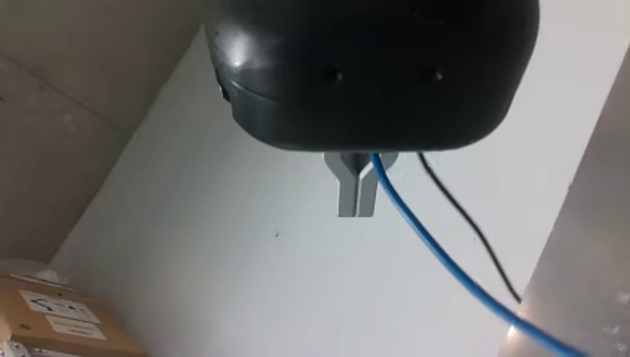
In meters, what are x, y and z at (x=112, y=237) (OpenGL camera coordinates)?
(-0.829, -0.178, -1.806)

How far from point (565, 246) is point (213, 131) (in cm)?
162.4

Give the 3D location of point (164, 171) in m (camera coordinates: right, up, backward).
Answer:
(-0.632, 0.084, -1.834)

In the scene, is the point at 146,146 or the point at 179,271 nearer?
the point at 179,271

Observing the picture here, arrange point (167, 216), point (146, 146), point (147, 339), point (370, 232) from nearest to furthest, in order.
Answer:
1. point (370, 232)
2. point (147, 339)
3. point (167, 216)
4. point (146, 146)

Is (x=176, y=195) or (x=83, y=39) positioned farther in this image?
(x=83, y=39)

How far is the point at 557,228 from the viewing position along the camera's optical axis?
291 millimetres

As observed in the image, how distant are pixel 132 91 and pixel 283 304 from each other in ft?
4.610

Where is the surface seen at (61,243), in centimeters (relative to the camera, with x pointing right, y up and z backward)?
(-114.1, -22.4, -200.2)

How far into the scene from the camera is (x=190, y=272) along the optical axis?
1463mm

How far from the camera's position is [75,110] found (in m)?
1.930

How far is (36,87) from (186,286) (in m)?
1.069

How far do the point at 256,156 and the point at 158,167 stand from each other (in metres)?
0.548

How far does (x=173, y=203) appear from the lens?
66.70 inches

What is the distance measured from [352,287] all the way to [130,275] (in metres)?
0.920

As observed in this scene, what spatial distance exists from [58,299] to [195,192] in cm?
54.8

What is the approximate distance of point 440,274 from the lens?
1.009 meters

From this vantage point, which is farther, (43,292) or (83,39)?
(83,39)

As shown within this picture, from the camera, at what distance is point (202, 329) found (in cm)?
132.2

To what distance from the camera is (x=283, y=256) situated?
128.6 cm

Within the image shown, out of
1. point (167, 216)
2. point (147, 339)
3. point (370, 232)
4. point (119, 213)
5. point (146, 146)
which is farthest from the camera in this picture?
point (146, 146)

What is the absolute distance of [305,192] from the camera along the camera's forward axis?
4.440ft

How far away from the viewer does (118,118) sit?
2075 millimetres
